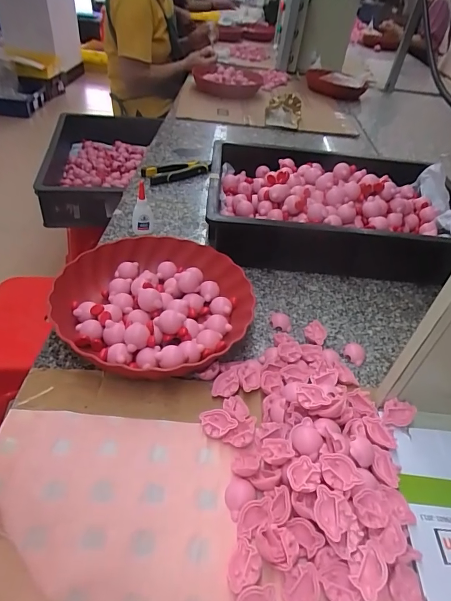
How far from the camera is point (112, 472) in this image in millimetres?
359

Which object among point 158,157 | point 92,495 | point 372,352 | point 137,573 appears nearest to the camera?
point 137,573

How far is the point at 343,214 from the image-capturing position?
59.9 cm

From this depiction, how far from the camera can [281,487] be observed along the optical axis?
34.2 cm

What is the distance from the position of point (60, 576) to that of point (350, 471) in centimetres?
24.1

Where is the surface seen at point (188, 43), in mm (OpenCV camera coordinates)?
(-127, -876, 1345)

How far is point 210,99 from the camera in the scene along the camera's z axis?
1213 mm

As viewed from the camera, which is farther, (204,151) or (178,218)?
(204,151)

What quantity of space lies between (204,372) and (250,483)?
12.5 cm

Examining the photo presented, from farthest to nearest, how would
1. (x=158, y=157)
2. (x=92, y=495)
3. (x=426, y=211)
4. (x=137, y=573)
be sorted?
1. (x=158, y=157)
2. (x=426, y=211)
3. (x=92, y=495)
4. (x=137, y=573)

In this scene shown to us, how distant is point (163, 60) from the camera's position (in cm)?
125.9

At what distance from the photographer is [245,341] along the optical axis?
0.501 meters

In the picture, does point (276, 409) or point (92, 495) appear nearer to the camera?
point (92, 495)

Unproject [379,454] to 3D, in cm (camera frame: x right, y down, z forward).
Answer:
(14.4, 14.4, 36.7)

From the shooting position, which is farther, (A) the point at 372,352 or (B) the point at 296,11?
(B) the point at 296,11

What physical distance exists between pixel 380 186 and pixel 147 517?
576 mm

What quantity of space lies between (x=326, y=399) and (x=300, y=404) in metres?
0.026

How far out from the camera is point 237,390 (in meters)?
0.424

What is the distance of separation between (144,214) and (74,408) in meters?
0.333

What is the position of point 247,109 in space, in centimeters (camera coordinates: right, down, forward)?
(6.4, -57.1, 117.7)

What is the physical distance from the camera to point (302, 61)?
1.481m

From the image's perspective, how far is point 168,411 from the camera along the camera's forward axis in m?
0.409

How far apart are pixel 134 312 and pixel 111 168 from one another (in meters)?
0.884
